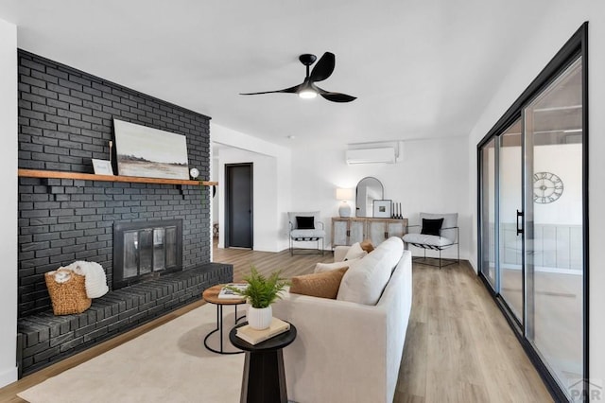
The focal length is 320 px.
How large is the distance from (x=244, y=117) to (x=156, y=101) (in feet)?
4.09

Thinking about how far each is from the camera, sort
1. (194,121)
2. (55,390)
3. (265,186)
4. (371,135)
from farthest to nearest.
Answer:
1. (265,186)
2. (371,135)
3. (194,121)
4. (55,390)

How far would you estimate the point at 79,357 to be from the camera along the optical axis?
2598 millimetres

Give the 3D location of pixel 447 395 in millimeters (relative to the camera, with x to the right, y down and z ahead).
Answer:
(914, 1224, 2041)

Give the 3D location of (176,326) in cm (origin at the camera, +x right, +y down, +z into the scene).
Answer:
(-123, 122, 316)

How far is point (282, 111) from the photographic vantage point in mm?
4477

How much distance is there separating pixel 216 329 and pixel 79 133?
2302mm

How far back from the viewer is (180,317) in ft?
11.2

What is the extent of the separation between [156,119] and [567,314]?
430cm

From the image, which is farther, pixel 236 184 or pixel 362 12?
pixel 236 184

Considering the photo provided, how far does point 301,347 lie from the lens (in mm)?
1903

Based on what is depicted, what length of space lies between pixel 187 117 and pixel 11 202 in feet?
8.14

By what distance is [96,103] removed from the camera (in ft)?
10.8

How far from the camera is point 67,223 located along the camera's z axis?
3000 mm

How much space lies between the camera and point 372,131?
18.9ft

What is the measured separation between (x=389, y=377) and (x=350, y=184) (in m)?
5.75

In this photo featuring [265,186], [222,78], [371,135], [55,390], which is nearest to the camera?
[55,390]

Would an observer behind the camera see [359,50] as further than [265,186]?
No

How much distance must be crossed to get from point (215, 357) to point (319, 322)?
1.19m

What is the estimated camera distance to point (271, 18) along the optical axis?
2.19m

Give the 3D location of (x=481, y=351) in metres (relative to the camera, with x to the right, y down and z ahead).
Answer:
(1.46, 1.22, 2.63)

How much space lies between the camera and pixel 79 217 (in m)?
3.11

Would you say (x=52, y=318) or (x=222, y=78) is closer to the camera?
(x=52, y=318)
